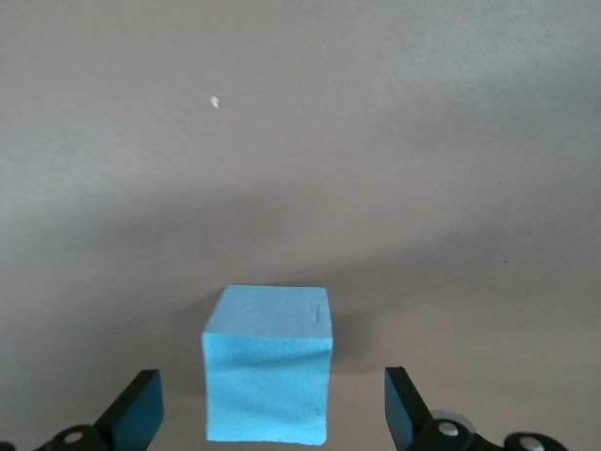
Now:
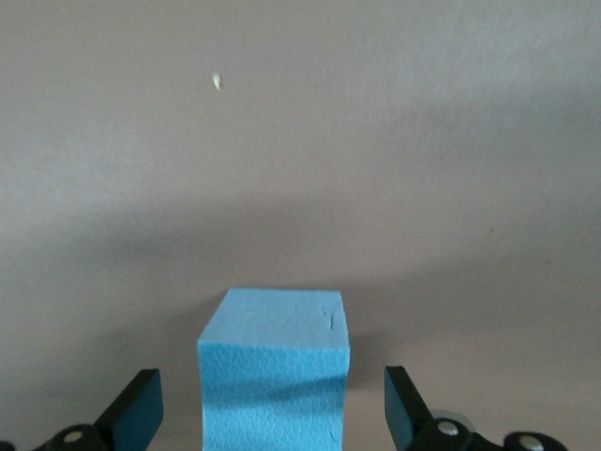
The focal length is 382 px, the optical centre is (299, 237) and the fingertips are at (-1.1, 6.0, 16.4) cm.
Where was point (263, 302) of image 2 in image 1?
[258, 297]
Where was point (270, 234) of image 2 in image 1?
[264, 227]
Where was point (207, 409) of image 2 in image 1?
[211, 391]
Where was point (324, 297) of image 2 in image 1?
[311, 292]
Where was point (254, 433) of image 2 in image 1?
[251, 411]
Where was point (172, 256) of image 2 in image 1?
[173, 255]
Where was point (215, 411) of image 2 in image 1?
[218, 393]
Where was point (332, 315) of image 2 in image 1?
[318, 309]
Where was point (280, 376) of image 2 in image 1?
[273, 362]
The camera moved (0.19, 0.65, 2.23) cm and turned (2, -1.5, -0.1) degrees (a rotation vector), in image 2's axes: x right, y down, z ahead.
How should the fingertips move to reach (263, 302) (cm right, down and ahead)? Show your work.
Match in image 1: (258, 297)
Lens distortion: small
Without the rotation = (258, 297) rotated by (-2, 1.5, 0.1) degrees = (268, 311)
Disparity in y = 311 - 302 = 9 px, too small to triangulate
Estimated depth ≈ 18.0 cm
Right of the camera = (x - centre x) · depth / focal length = (263 - 299) · 18.0 / 382 = -1.7 cm
Down from the camera = (y - centre y) · depth / focal length = (302 - 237) · 18.0 / 382 = 3.1 cm
From the fingertips = (right, down, depth) - fingertips = (-1.7, 3.1, 18.0) - (-1.1, 6.0, 16.4) = (-0.6, -2.9, 1.6) cm
Would the fingertips close on that exact spot? no
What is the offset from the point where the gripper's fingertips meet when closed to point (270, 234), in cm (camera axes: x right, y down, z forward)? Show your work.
Match in image 1: (264, 227)
Lens distortion: small, but the shift is too small to rely on once the turn is undone
Estimated depth ≈ 19.3 cm
Right of the camera = (x - centre x) · depth / focal length = (270 - 299) · 19.3 / 382 = -1.5 cm
Down from the camera = (y - centre y) · depth / focal length = (234 - 237) · 19.3 / 382 = -0.2 cm
From the fingertips = (right, down, depth) - fingertips = (-1.5, -0.2, 19.3) - (-1.1, 6.0, 16.4) = (-0.4, -6.2, 2.9) cm
Would the fingertips close on that exact spot? no
